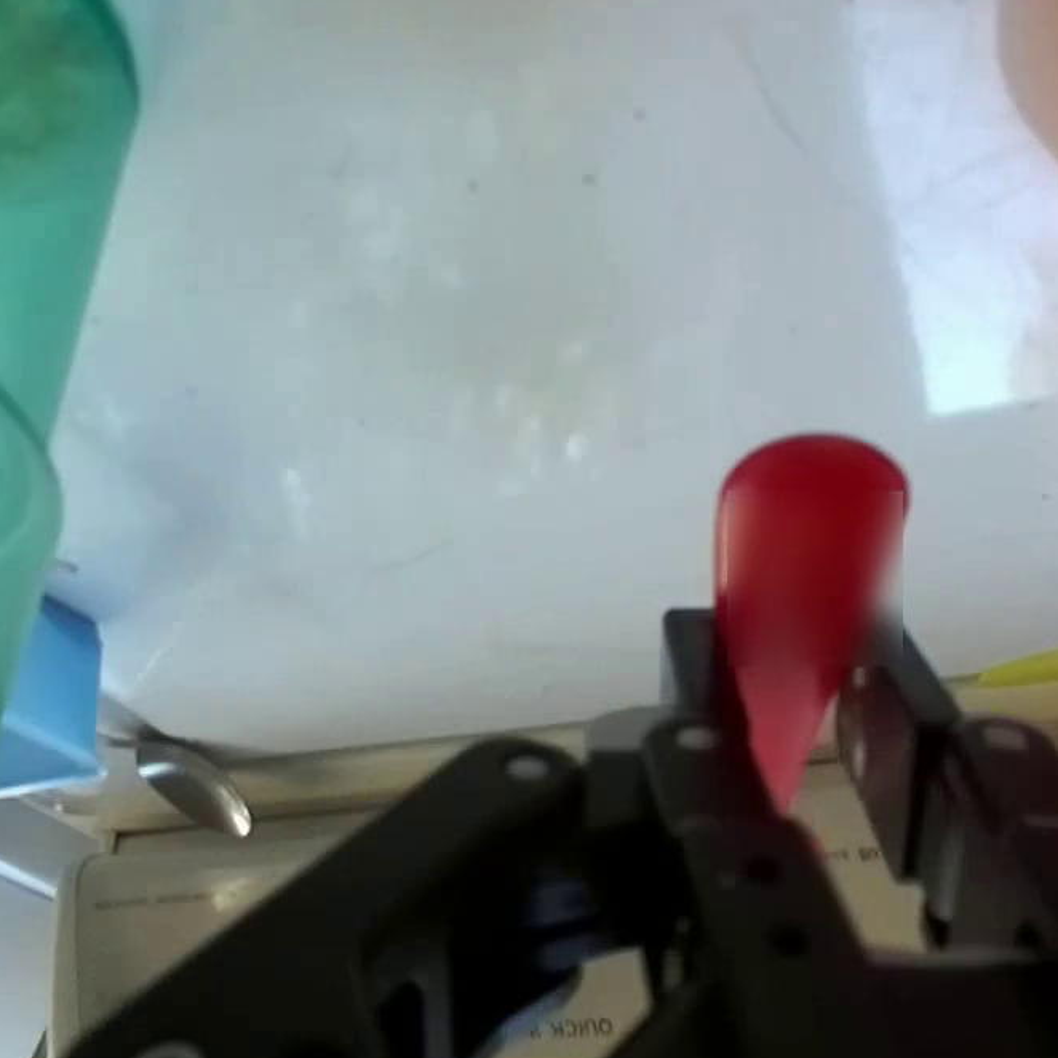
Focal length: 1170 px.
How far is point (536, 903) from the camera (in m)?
0.117
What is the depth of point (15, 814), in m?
0.485
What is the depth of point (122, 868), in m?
0.475
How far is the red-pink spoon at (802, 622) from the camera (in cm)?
15.2
